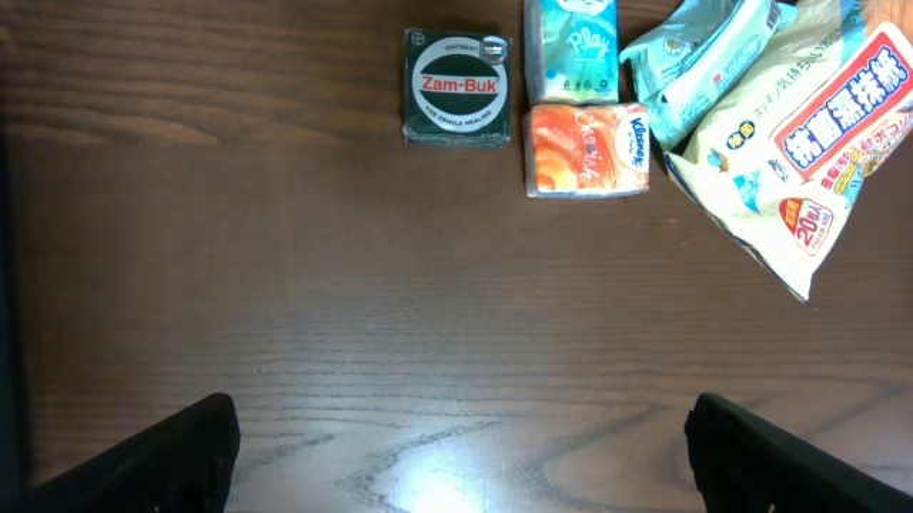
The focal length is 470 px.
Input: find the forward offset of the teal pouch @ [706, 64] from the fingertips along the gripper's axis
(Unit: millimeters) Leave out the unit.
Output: 226
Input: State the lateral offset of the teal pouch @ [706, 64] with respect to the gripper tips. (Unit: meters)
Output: right: 0.147
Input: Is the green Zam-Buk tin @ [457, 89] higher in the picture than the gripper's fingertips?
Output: yes
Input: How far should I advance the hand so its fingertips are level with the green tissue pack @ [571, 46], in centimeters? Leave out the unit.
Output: 22.5
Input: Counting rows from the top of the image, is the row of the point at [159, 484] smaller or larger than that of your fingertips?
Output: larger
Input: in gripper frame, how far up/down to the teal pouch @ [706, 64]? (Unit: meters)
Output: up: 0.055
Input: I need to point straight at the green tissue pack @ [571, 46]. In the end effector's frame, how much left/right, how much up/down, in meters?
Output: right: 0.065, up: 0.065
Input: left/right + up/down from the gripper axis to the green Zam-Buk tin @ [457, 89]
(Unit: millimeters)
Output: left: 2, up: 42
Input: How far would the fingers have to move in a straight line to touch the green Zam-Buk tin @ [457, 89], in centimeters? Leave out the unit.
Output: 22.0
